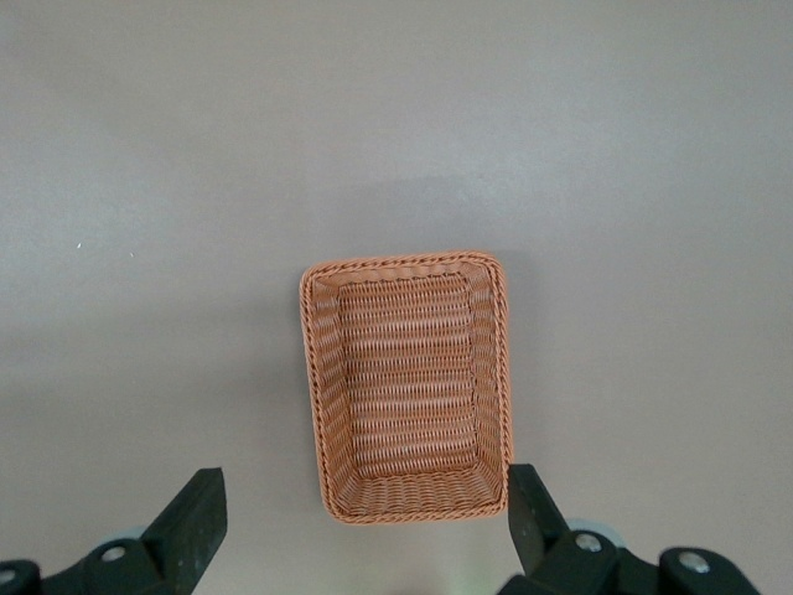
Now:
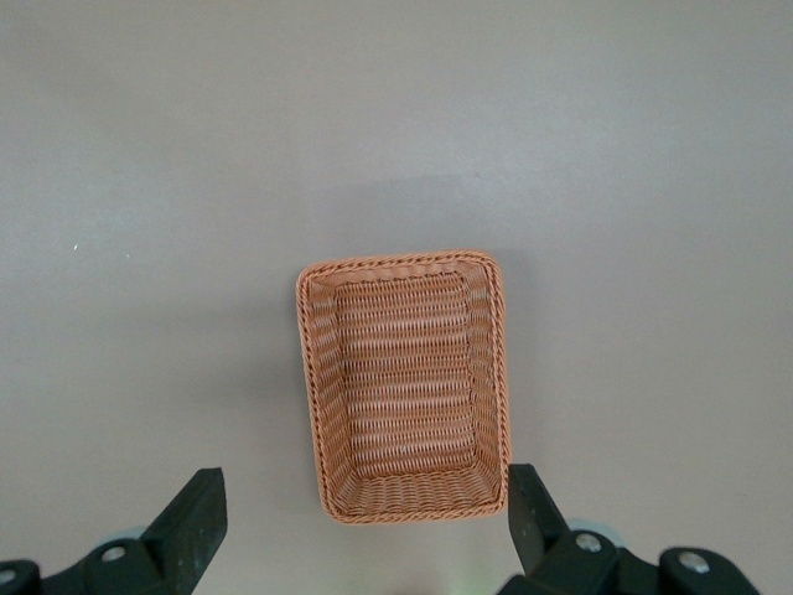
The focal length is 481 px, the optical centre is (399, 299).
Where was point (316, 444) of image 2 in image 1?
[318, 444]
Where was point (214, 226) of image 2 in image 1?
[218, 225]
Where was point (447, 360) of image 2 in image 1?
[450, 360]
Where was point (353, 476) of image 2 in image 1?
[355, 476]
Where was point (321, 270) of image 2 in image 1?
[325, 270]
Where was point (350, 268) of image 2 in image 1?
[353, 268]
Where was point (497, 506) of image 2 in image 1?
[499, 507]
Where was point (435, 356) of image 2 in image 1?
[438, 357]
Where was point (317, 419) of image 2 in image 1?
[320, 419]
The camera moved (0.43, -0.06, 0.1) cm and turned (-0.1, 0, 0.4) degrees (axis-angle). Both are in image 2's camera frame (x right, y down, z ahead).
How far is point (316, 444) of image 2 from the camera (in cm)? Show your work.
In image 1: (318, 444)
Lens distortion: small
Corrected for the turn = (318, 444) rotated by (0.1, 0, -0.4) degrees = (319, 444)
Parallax in x = 319 − 316 = 3 px, too small to triangulate
Depth by eye ≈ 59.8 cm
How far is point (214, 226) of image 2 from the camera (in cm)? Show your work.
In image 1: (218, 225)
Lens distortion: small
Corrected for the turn = (218, 225) rotated by (0.1, 0, -0.4) degrees = (217, 225)
Parallax in x = 217 − 214 = 3 px, too small to triangulate
Depth by eye ≈ 61.8 cm
